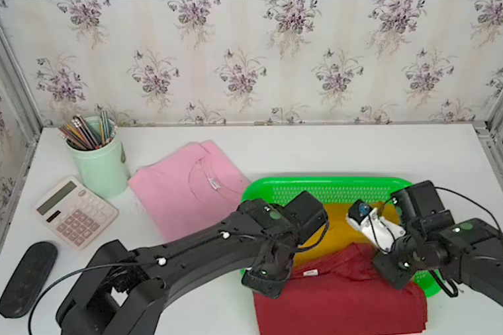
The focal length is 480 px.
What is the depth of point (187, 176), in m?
1.107
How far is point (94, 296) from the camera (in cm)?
50.3
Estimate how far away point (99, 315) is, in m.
0.513
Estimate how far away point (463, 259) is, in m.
0.599
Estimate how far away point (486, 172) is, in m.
1.153
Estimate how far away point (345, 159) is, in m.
1.154
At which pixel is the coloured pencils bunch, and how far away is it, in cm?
(79, 134), 102.5 cm
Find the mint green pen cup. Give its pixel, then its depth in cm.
(103, 171), 104.6 cm
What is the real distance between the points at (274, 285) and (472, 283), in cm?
31.3
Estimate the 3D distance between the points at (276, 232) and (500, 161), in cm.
81.1
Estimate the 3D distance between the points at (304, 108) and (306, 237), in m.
0.577
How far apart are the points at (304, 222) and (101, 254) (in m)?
0.316
